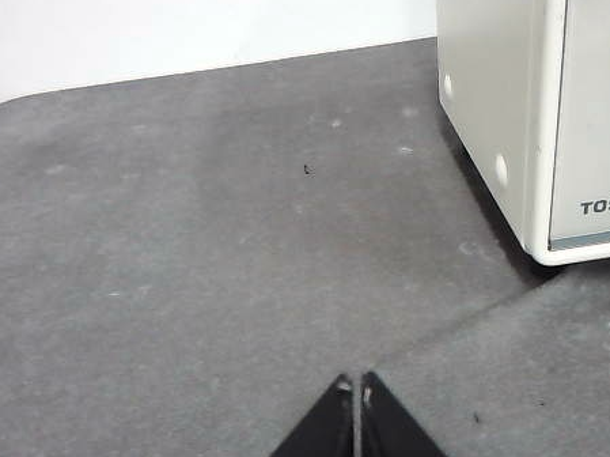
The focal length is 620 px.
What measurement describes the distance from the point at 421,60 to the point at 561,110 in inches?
15.49

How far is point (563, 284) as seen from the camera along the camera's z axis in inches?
11.97

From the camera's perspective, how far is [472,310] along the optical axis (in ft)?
0.98

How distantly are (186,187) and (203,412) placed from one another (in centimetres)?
22.2

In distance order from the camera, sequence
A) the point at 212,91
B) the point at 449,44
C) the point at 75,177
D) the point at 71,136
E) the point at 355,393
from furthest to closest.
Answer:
the point at 212,91 → the point at 71,136 → the point at 75,177 → the point at 449,44 → the point at 355,393

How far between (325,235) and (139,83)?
1.281ft

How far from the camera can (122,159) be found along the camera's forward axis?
1.707 feet

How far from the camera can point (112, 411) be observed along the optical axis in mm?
284

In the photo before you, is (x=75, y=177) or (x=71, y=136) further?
(x=71, y=136)

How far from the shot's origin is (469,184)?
404 mm

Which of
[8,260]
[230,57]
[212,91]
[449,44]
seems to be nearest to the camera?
[449,44]

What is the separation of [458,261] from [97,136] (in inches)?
14.57

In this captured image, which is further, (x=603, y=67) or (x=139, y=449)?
(x=139, y=449)

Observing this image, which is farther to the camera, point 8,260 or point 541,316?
point 8,260

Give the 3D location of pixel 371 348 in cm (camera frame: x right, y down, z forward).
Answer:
(3.1, 5.7, 28.9)

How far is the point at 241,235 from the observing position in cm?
39.3

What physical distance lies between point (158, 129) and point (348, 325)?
0.33m

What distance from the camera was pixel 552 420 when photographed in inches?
9.37

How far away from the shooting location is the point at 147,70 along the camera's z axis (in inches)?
26.96

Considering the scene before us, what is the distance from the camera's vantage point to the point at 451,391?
0.26 metres

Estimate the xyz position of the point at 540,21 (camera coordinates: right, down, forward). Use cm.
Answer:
(8.8, -7.8, 22.8)

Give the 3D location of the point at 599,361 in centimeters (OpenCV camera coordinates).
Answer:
(12.8, 5.8, 25.9)

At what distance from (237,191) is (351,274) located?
5.36 inches
